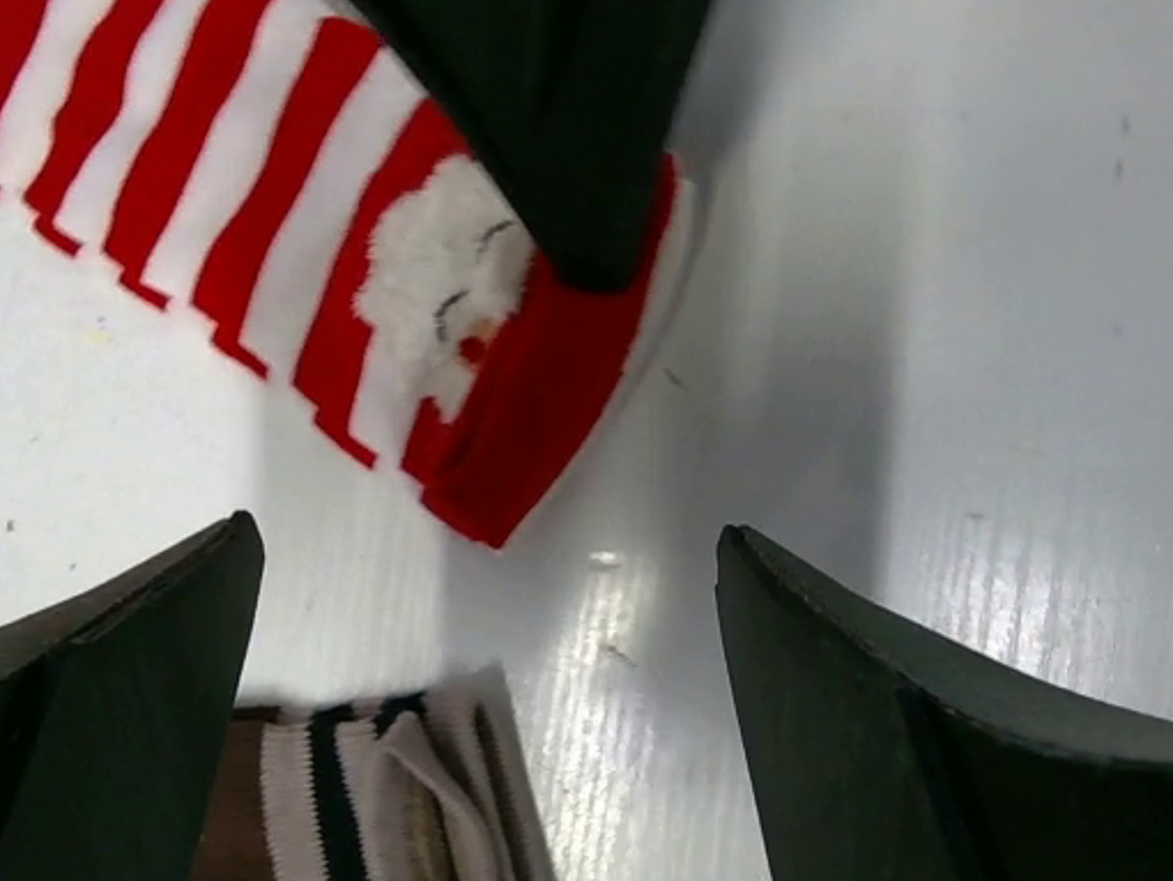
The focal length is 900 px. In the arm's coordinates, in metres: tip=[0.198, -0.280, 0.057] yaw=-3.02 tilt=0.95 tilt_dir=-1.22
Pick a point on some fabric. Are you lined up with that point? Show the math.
Fabric: pixel (415, 877)
Where the gripper would land, going straight down: (561, 525)
Gap right in the picture ≈ -0.026 m
Gap up in the picture ≈ -0.072 m
Picture right, in the arm's axes = (cos(yaw), sin(yaw)) = (cos(-3.02), sin(-3.02)) = (-0.993, -0.121)
Picture up, in the arm's axes = (-sin(yaw), cos(yaw)) = (0.121, -0.993)
Move = gap right × picture right + gap up × picture up = -0.026 × (-0.993, -0.121) + (-0.072) × (0.121, -0.993) = (0.017, 0.075) m
Target = tip + move = (0.198, -0.280) + (0.017, 0.075) = (0.215, -0.205) m
Length of the move = √(0.017² + 0.075²) = 0.077 m
Lined up (within 0.02 m)? 0.077 ≥ 0.02, so no
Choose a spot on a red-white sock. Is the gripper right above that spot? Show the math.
Red-white sock: pixel (139, 79)
Where the gripper would land, going straight down: (561, 525)
Gap right in the picture ≈ -0.109 m
Gap up in the picture ≈ 0.109 m
Picture right, in the arm's axes = (cos(yaw), sin(yaw)) = (cos(-3.02), sin(-3.02)) = (-0.993, -0.121)
Picture up, in the arm's axes = (-sin(yaw), cos(yaw)) = (0.121, -0.993)
Move = gap right × picture right + gap up × picture up = -0.109 × (-0.993, -0.121) + 0.109 × (0.121, -0.993) = (0.121, -0.095) m
Target = tip + move = (0.198, -0.280) + (0.121, -0.095) = (0.319, -0.375) m
Length of the move = √(0.121² + (-0.095)²) = 0.154 m
Lined up (within 0.02 m)? 0.154 ≥ 0.02, so no
